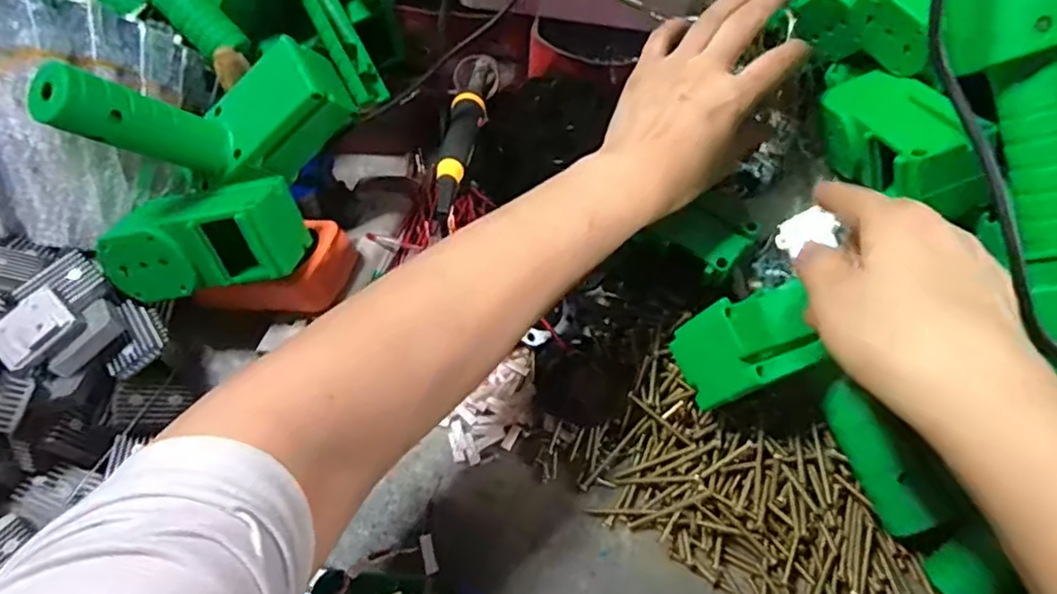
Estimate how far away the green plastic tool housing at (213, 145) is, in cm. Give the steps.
Edge pixels: (32, 118), (344, 86)
Actual span ≈ 19.7 cm
Apparent span = sqrt((344 - 32)^2 + (118 - 86)^2) = 314 px
Focal length ≈ 620 px
Depth = focal length * actual span / apparent span = 620 * 19.7 / 314 = 38.9 cm
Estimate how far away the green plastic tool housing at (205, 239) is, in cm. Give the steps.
Edge pixels: (96, 259), (303, 220)
Actual span ≈ 13.4 cm
Apparent span = sqrt((303 - 96)^2 + (259 - 220)^2) = 211 px
Depth = focal length * actual span / apparent span = 620 * 13.4 / 211 = 39.4 cm
